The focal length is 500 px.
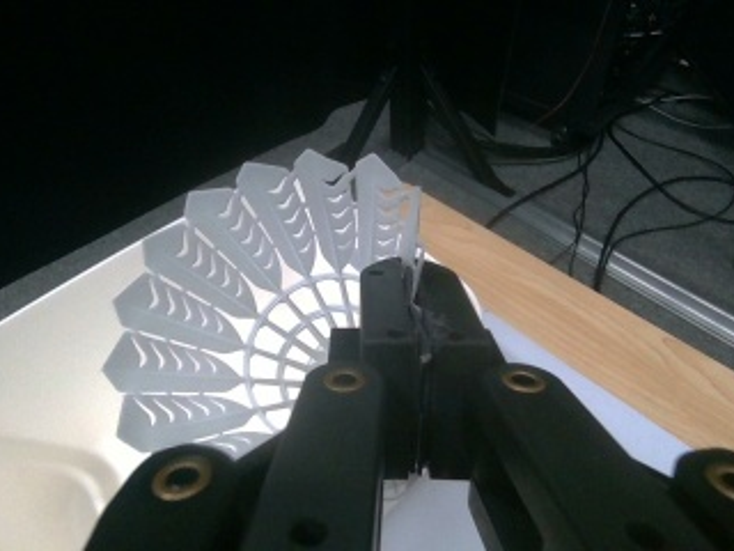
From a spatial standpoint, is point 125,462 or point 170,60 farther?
point 170,60

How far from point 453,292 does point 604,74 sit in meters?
1.463

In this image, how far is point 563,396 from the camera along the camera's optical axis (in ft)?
0.227

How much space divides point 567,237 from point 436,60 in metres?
0.609

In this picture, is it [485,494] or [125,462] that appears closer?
[485,494]

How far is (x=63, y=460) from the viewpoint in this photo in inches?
12.95

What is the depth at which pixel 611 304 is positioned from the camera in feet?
1.474

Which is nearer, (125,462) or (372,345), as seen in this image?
(372,345)

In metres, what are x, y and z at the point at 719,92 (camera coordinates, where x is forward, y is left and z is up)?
(1.476, -1.031, 0.535)

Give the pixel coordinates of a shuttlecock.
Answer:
[248, 311]

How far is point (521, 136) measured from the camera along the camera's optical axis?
1604 millimetres

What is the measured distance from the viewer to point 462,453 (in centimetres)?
8.0

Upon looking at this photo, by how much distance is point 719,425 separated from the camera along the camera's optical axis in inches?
14.71

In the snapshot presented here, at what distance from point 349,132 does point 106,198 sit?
764mm

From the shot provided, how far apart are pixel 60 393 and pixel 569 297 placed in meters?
0.408

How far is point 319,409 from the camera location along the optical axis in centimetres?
6.7

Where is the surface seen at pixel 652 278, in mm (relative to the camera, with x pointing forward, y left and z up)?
(1218, -689, -8)

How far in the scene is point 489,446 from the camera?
0.069 metres
